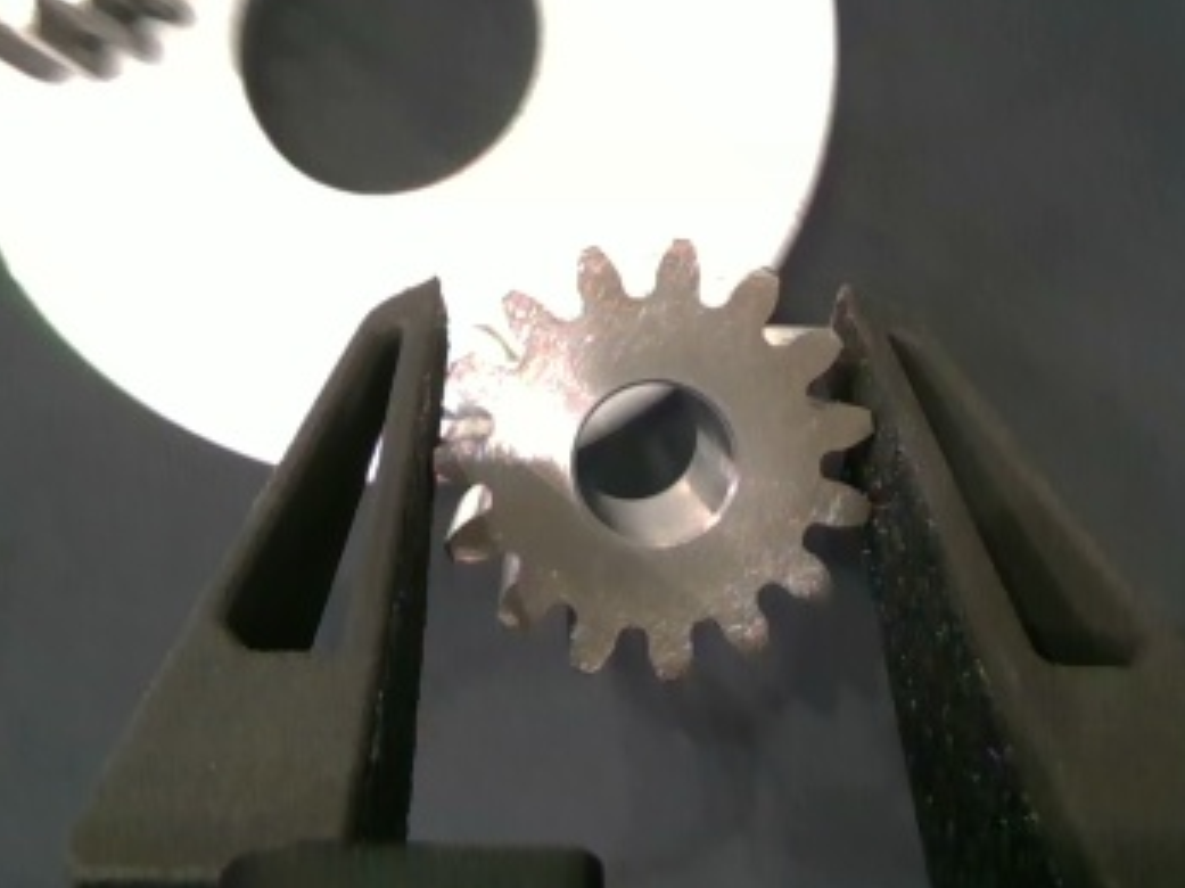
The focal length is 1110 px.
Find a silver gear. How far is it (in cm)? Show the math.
Position in the image: (660, 575)
Endpoints: (646, 639), (660, 264)
Apparent span = √((660 − 646)² + (639 − 264)²) = 375 px
True span ≈ 3.7 cm
Distance = focal length × true span ÷ apparent span = 1110 × 3.7 ÷ 375 = 11.0 cm
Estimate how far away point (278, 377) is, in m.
0.18
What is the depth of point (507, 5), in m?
0.18
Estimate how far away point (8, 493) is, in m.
0.18
